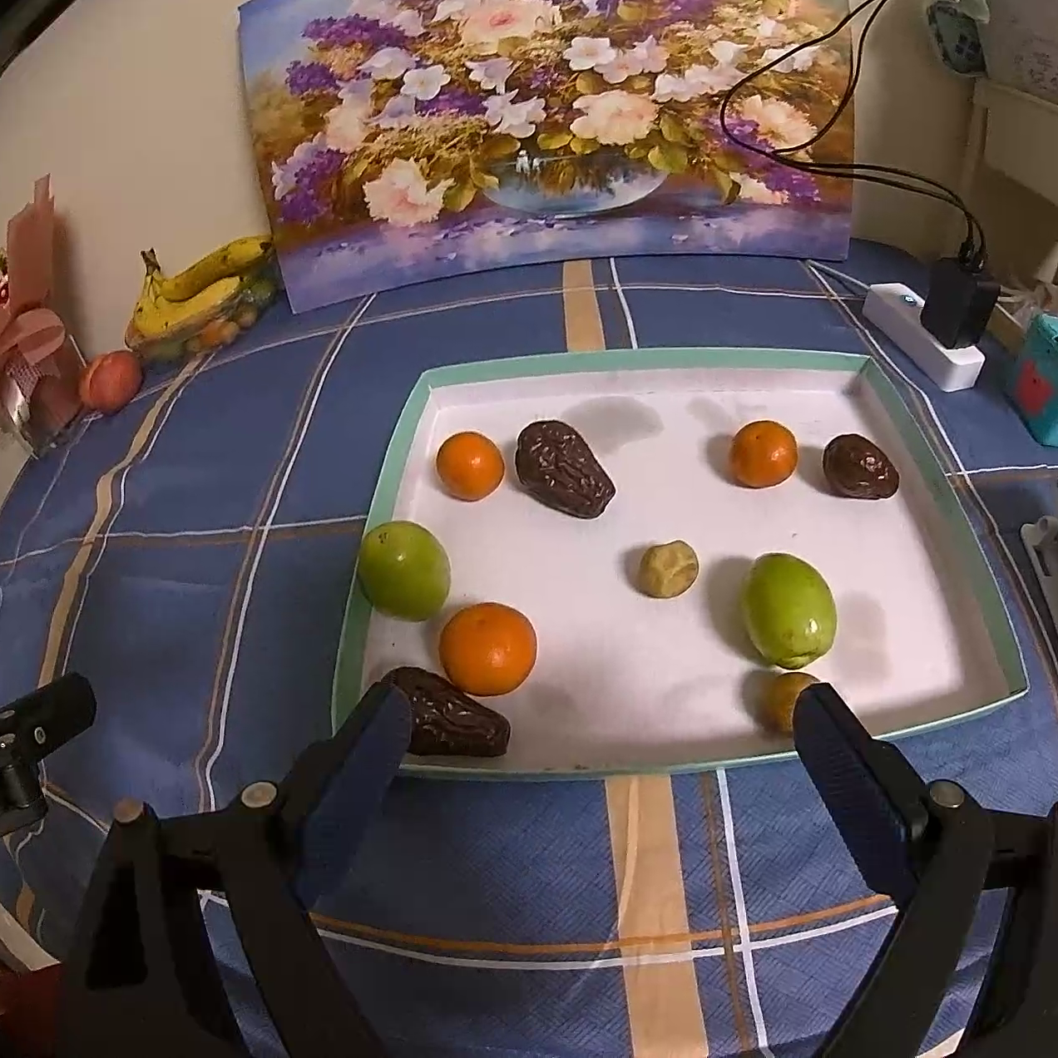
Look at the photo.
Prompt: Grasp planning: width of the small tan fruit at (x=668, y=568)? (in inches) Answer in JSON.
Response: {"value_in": 1.1}

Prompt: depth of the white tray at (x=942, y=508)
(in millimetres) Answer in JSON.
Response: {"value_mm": 227}

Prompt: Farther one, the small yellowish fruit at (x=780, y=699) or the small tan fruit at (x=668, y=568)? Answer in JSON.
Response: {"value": "small tan fruit"}

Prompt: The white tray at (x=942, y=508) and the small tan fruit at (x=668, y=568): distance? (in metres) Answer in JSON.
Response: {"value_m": 0.158}

